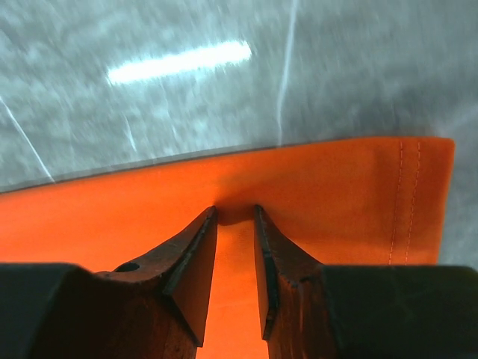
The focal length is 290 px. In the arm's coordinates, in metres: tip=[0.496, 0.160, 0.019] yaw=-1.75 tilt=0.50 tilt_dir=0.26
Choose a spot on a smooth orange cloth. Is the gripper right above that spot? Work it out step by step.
Smooth orange cloth: pixel (355, 201)
Spot straight below the gripper: (236, 211)
Error right in the image ≈ 0.057 m
Error up in the image ≈ 0.012 m
Image right, in the arm's axes = (cos(yaw), sin(yaw)) = (cos(-1.75), sin(-1.75)) = (-0.178, -0.984)
Image up, in the arm's axes = (-sin(yaw), cos(yaw)) = (0.984, -0.178)
Move = error right × image right + error up × image up = 0.057 × (-0.178, -0.984) + 0.012 × (0.984, -0.178) = (0.002, -0.058) m
New position = tip + move = (0.496, 0.160) + (0.002, -0.058) = (0.498, 0.102) m
Distance to move = √(0.002² + (-0.058)²) = 0.058 m
Lined up (within 0.02 m)? 0.058 ≥ 0.02, so no
